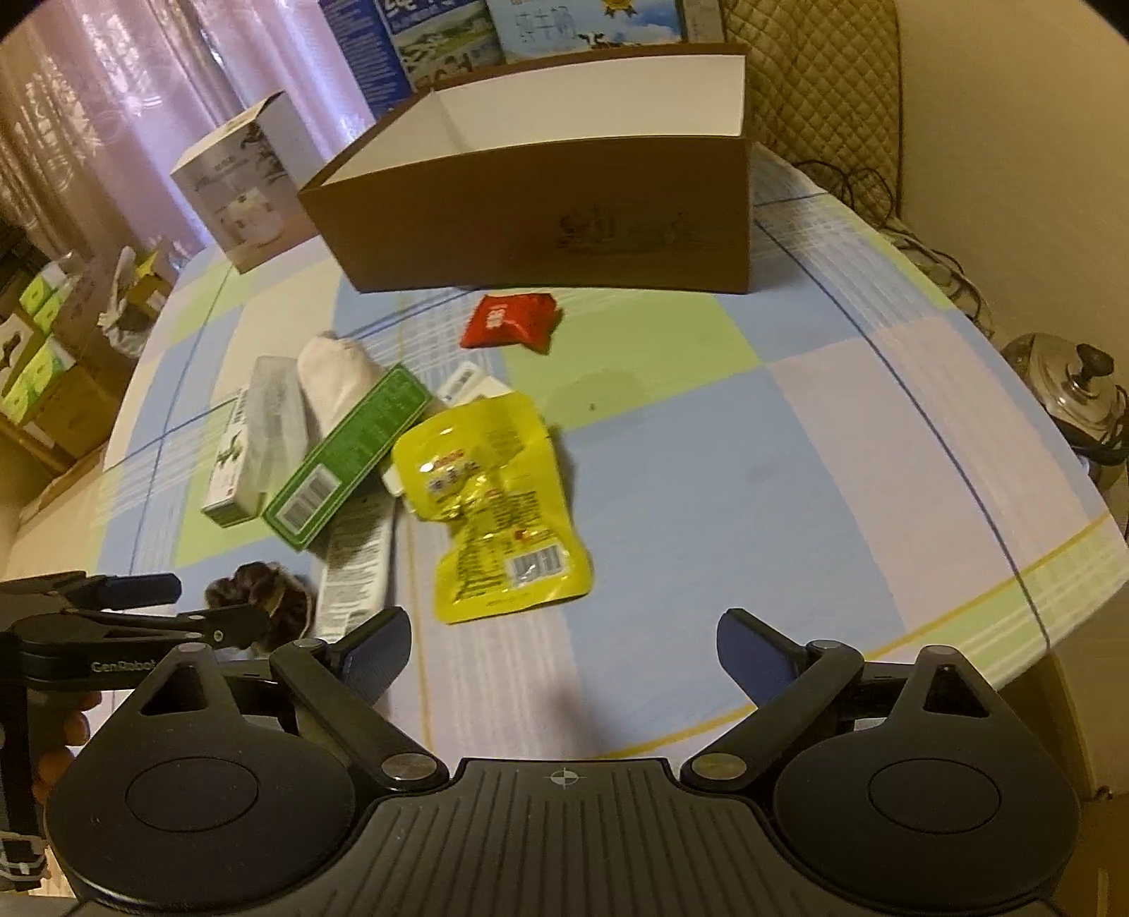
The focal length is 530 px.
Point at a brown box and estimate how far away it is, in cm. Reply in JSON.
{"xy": [578, 170], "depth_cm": 27.3}
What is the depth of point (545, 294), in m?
0.343
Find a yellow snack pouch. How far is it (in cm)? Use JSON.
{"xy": [476, 469], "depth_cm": 25.6}
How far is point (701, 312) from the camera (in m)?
0.323
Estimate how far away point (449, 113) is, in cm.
47.0
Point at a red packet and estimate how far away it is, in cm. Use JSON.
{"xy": [527, 319], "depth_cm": 33.2}
